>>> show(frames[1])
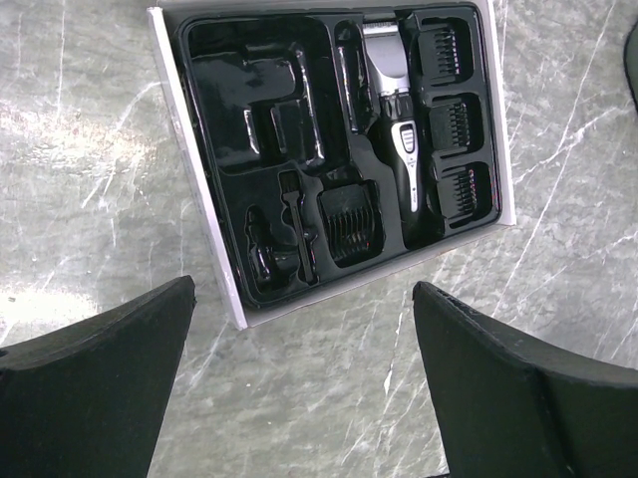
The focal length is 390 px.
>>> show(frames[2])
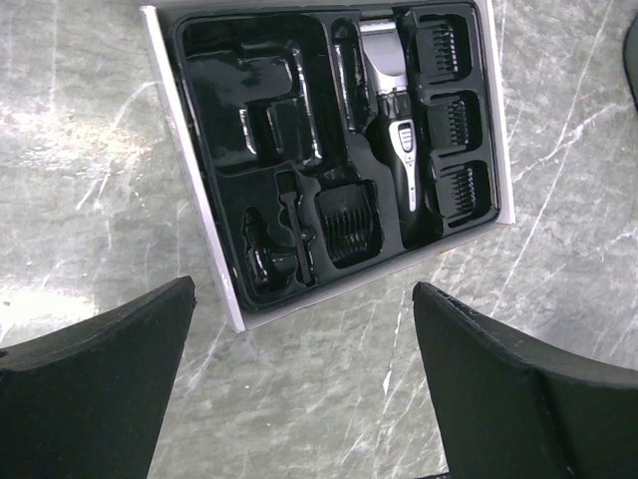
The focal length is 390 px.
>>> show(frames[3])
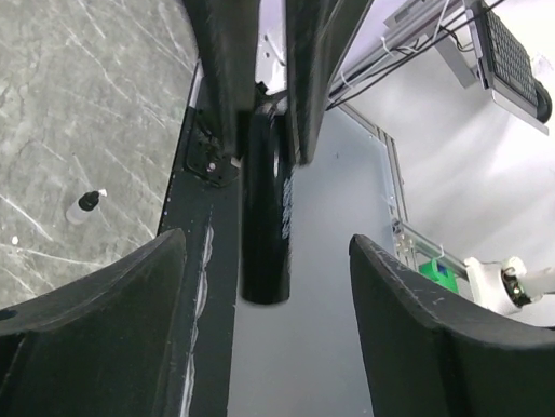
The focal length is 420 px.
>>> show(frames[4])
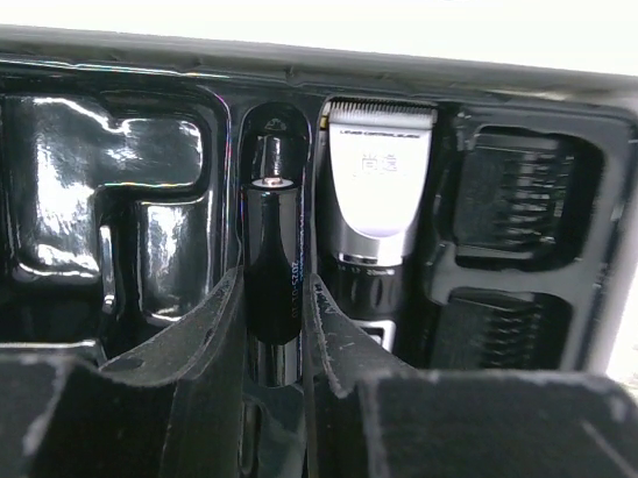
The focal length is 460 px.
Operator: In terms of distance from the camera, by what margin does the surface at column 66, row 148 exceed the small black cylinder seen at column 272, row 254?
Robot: 2.0 inches
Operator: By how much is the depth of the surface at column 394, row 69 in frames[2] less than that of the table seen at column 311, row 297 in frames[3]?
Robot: 13.0 inches
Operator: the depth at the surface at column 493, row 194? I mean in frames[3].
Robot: 51.4 inches
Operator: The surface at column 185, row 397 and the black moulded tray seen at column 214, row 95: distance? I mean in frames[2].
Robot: 9.3 inches
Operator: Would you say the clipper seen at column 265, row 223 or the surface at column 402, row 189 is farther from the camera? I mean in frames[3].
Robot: the surface at column 402, row 189
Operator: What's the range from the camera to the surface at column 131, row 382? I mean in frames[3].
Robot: 4.0 inches
